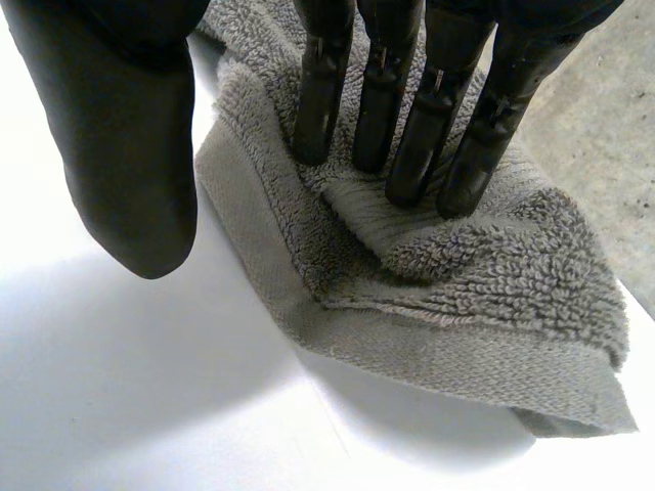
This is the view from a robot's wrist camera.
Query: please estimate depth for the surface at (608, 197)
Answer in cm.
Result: about 51.9 cm
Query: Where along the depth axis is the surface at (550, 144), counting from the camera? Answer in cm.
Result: about 55.8 cm
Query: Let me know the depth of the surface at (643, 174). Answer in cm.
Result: about 49.3 cm
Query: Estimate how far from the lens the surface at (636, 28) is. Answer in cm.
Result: about 48.6 cm
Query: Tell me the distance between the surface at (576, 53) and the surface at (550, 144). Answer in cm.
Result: about 11.9 cm
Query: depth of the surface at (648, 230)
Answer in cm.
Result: about 49.5 cm
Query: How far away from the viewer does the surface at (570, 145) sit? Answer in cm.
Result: about 54.2 cm
